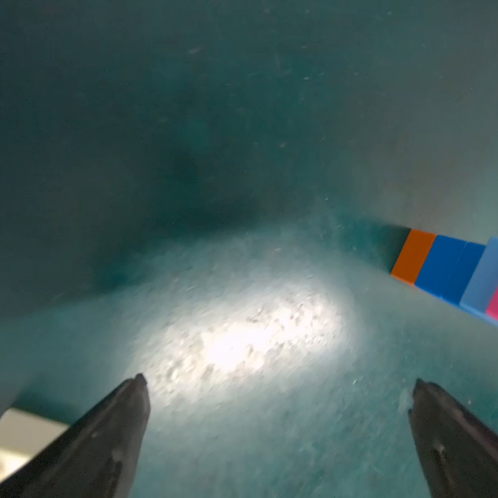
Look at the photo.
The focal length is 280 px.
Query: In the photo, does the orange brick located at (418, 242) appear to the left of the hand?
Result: Nope.
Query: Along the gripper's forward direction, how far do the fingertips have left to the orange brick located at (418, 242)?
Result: Roughly 8.6 centimeters.
